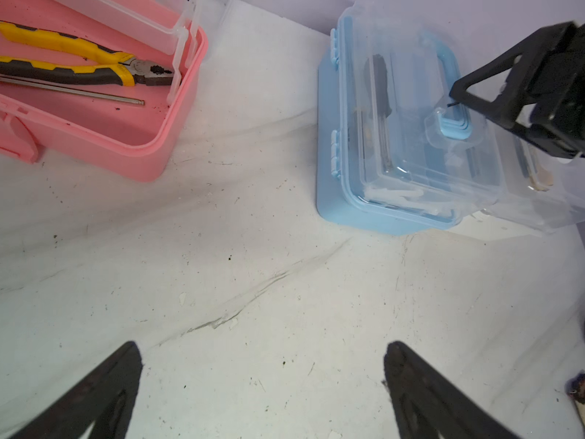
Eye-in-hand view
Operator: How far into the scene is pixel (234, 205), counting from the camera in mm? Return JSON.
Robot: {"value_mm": 279}
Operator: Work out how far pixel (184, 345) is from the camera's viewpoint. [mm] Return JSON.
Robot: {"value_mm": 221}
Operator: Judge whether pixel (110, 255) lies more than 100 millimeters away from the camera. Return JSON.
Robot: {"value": true}
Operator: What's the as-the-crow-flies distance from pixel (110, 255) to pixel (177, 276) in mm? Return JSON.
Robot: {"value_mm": 63}
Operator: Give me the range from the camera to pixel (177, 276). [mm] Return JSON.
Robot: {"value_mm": 235}
